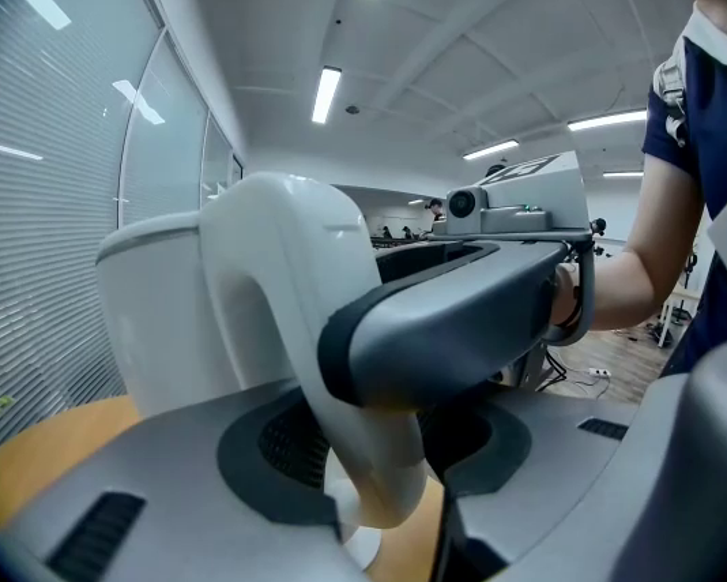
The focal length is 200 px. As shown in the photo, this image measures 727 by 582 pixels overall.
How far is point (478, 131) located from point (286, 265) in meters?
5.057

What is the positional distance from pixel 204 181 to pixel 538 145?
20.014ft

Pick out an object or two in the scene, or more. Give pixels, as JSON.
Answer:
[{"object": "pale disc", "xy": [357, 544]}]

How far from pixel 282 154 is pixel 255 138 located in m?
0.551

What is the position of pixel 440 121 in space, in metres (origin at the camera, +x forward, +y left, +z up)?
(3.122, -1.518, 3.301)

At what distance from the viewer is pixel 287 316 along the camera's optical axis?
64 mm

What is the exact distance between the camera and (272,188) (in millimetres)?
59

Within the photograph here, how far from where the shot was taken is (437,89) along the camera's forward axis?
2325 mm

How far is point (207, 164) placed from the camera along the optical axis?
4.967 ft

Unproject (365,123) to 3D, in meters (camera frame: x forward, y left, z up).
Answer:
(3.043, -0.025, 3.041)

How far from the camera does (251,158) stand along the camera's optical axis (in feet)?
9.236

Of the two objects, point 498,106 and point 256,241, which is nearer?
point 256,241

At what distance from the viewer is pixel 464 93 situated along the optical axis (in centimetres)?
230.1

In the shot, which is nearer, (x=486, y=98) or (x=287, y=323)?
(x=287, y=323)

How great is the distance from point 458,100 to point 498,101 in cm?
73.2

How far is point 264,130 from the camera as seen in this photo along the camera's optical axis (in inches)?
104.65

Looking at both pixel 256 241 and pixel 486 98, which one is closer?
pixel 256 241

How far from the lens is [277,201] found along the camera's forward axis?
0.192 ft
